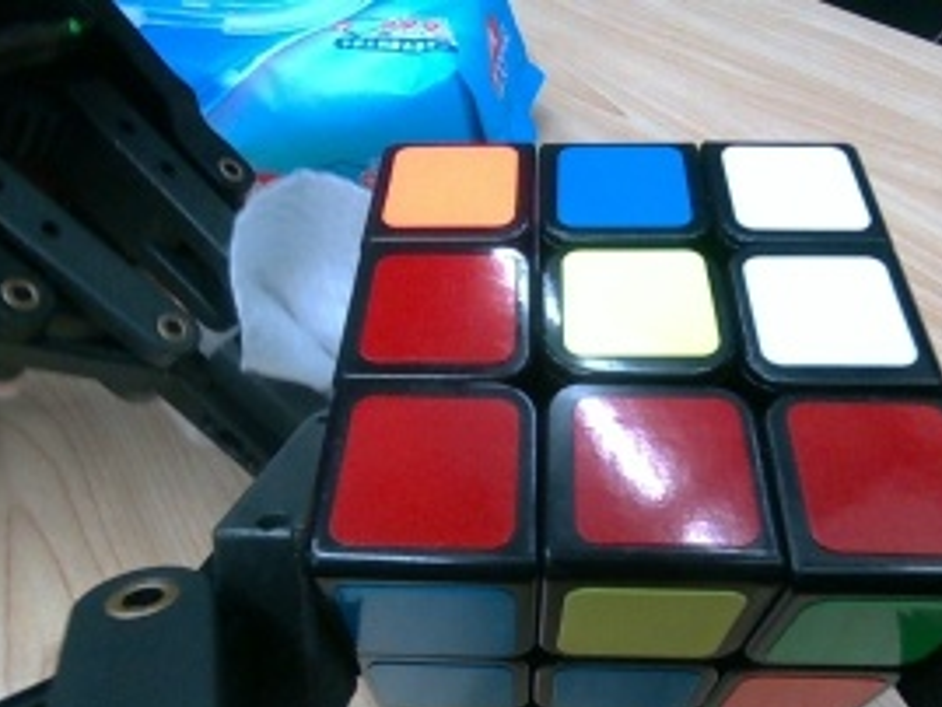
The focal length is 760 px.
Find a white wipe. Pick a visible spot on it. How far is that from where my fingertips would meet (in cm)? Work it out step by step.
Where the fingertips would meet: at (590, 478), depth: about 11.2 cm
White wipe: at (299, 229), depth: about 11.8 cm
Forward = object depth - fingertip depth = 11.8 - 11.2 = 0.6 cm
Right of the fingertips: about -4.5 cm
Down from the fingertips: about -3.8 cm
Distance = sqrt(forward^2 + right^2 + down^2) = sqrt(0.6^2 + (-4.5)^2 + (-3.8)^2) = 5.9 cm
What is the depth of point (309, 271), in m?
0.120
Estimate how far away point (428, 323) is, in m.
0.066
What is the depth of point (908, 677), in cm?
7.3
